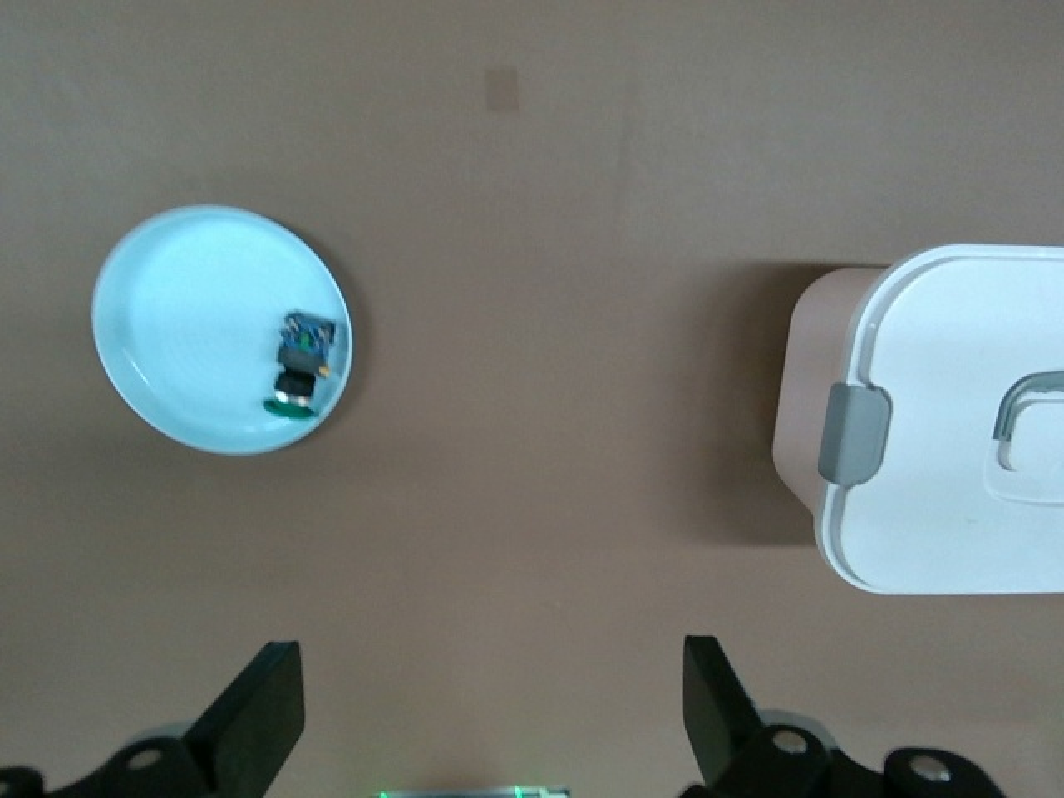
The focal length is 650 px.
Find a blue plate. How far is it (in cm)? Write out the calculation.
Pixel: (175, 318)
Opposite edges: (93, 330), (351, 330)
Size in pixels = 351 - 93 = 258 px
True size ≈ 18.6 cm
Distance = focal length × true size / size in pixels = 650 × 18.6 / 258 = 46.9 cm
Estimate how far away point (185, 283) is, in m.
0.48
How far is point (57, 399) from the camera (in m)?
0.50
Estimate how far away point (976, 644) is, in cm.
65.2
